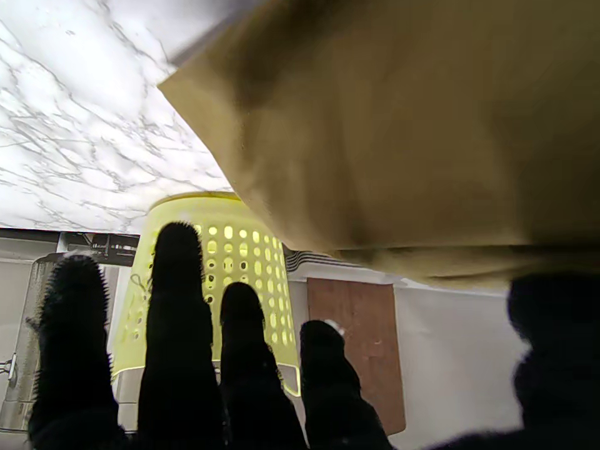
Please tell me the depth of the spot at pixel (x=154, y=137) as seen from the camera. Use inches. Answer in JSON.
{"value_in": 10.2}
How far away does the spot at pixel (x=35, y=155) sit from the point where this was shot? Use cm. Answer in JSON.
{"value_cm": 27.2}
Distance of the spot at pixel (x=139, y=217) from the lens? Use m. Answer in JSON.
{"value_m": 0.426}
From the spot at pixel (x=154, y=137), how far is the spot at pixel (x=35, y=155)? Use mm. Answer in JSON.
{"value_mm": 116}
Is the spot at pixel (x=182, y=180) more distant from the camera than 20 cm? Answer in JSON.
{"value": true}
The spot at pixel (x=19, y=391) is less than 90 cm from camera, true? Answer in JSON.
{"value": true}
